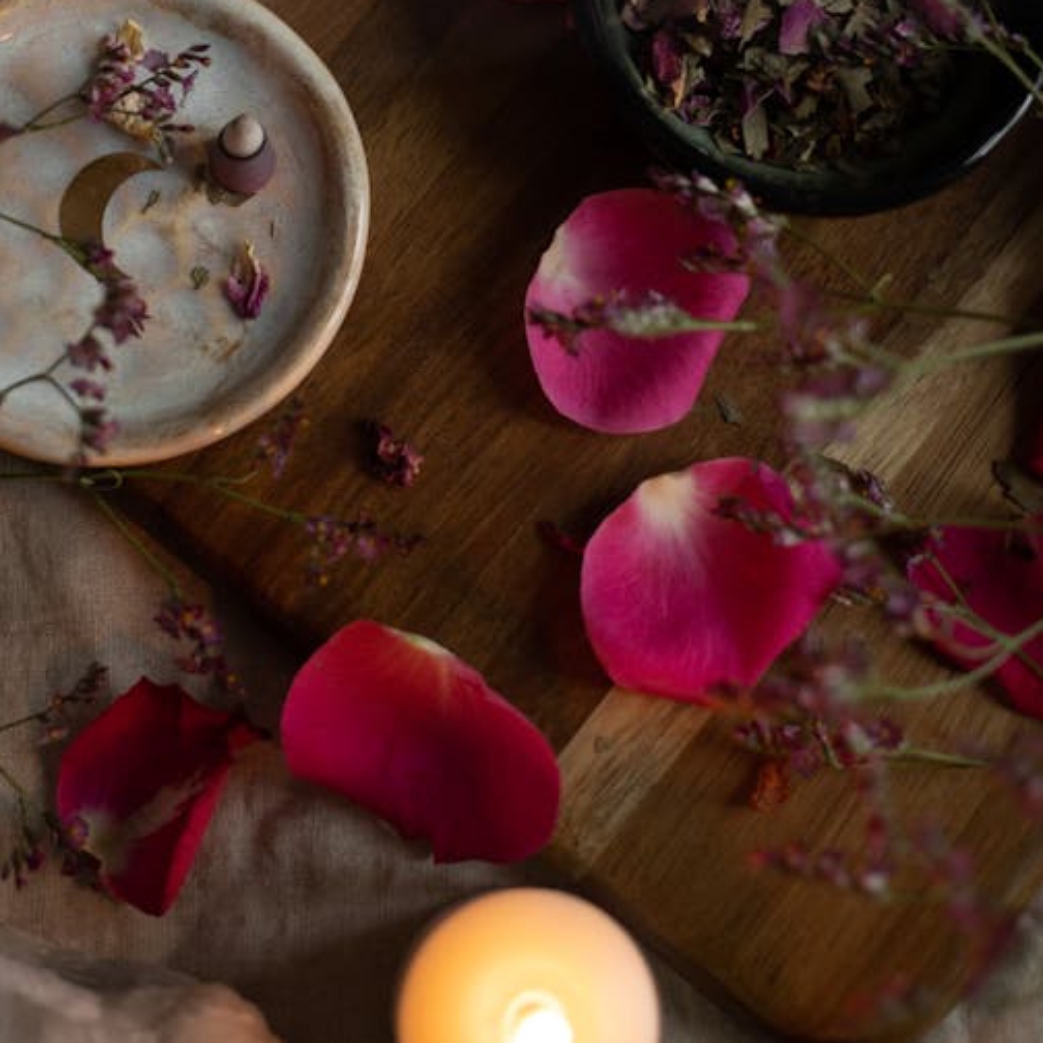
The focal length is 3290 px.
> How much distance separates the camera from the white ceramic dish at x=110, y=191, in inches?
20.6 in.
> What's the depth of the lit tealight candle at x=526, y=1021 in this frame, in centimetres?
48.6 cm.
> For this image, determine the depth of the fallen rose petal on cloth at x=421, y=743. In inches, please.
19.8 in.
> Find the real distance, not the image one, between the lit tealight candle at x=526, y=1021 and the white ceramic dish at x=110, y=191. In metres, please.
0.144 m.
